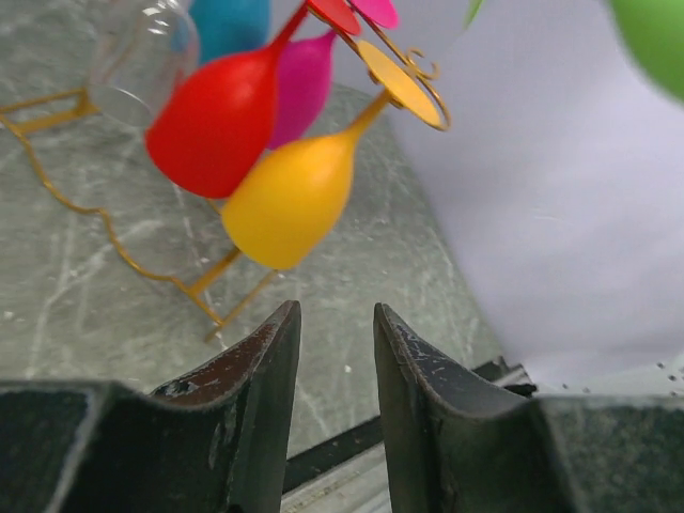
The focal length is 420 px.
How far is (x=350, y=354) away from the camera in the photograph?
0.600 metres

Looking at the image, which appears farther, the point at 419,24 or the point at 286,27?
the point at 419,24

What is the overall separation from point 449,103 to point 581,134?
1.008 ft

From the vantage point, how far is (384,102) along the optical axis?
0.918 feet

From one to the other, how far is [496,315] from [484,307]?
32 mm

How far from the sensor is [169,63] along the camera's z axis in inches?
12.07

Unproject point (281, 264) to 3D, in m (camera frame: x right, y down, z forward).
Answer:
(-0.048, 0.004, 0.341)

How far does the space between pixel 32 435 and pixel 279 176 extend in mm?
278

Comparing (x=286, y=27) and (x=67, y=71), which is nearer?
(x=286, y=27)

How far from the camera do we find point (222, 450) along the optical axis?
6.2 cm

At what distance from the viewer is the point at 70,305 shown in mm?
401

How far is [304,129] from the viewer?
0.429 m

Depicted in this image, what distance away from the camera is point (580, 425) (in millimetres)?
33

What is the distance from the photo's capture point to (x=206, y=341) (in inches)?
18.58

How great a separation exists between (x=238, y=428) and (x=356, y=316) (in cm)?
58.0

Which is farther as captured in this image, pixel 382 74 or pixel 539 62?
pixel 539 62

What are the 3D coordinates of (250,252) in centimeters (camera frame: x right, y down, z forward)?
(-7.1, -0.5, 32.8)
